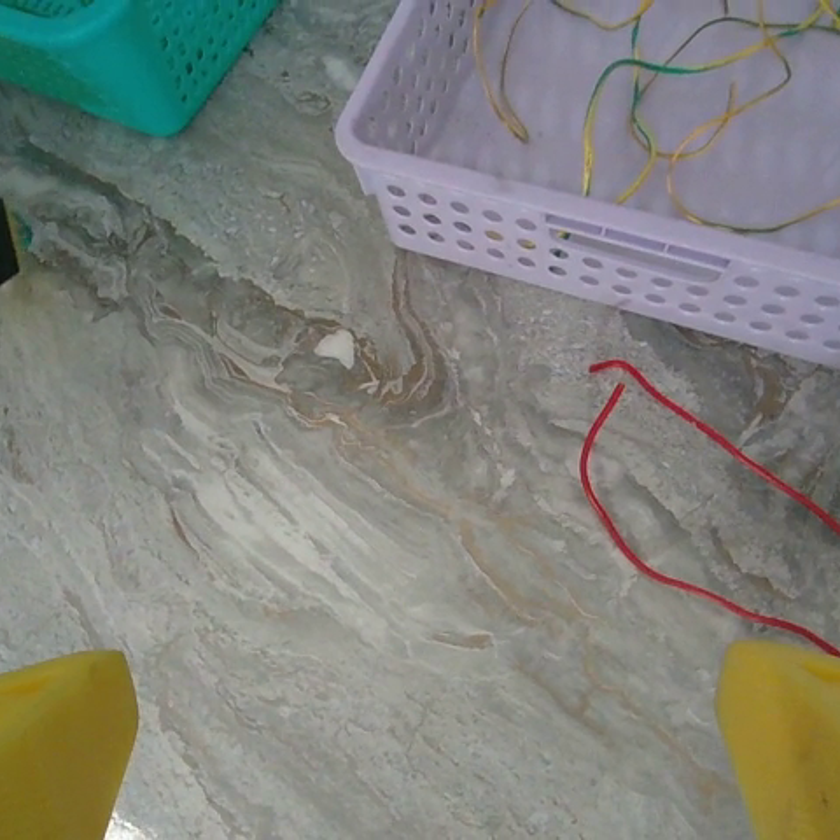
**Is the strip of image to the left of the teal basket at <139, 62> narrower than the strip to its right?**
yes

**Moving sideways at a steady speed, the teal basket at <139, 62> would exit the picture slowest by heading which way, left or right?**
right

